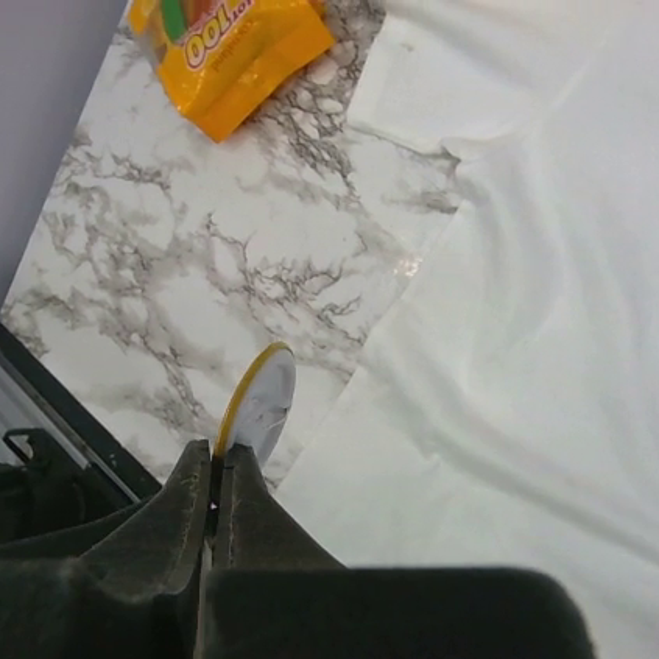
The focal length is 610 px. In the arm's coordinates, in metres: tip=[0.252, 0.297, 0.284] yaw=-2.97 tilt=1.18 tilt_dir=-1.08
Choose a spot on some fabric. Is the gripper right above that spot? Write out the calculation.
Fabric: pixel (539, 412)
Where the gripper would land: (508, 482)
Gap right in the picture ≈ 0.021 m
Gap up in the picture ≈ 0.040 m
Picture right, in the arm's axes = (cos(yaw), sin(yaw)) = (cos(-2.97), sin(-2.97)) = (-0.985, -0.171)
Picture up, in the arm's axes = (-sin(yaw), cos(yaw)) = (0.171, -0.985)
Move = gap right × picture right + gap up × picture up = 0.021 × (-0.985, -0.171) + 0.040 × (0.171, -0.985) = (-0.014, -0.043) m
New position = tip + move = (0.252, 0.297) + (-0.014, -0.043) = (0.238, 0.254) m
Length of the move = √((-0.014)² + (-0.043)²) = 0.045 m
Lined up (within 0.02 m)? 0.045 ≥ 0.02, so no
